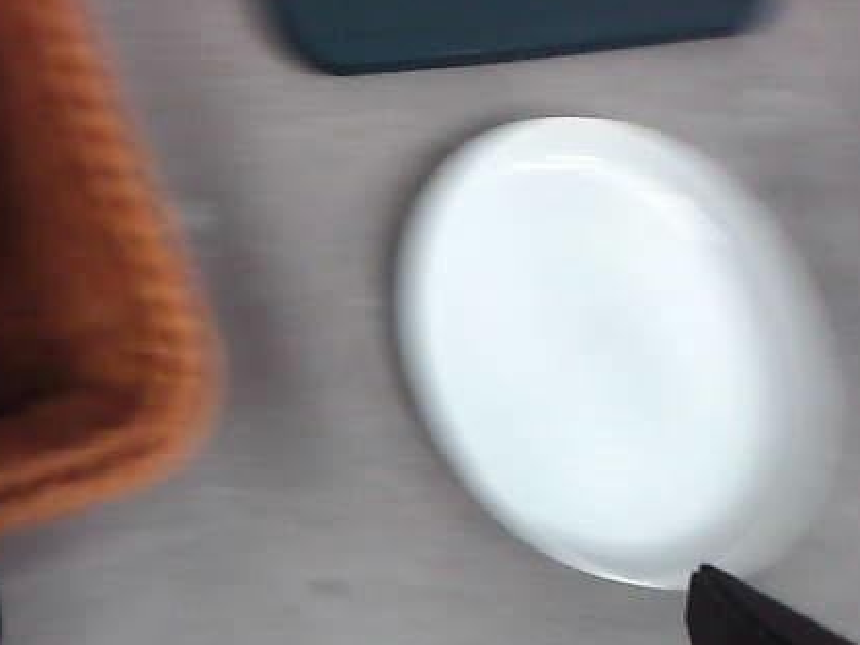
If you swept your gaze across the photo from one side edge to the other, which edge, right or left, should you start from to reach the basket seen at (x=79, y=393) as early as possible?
Left.
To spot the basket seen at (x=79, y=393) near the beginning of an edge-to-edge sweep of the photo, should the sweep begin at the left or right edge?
Left.
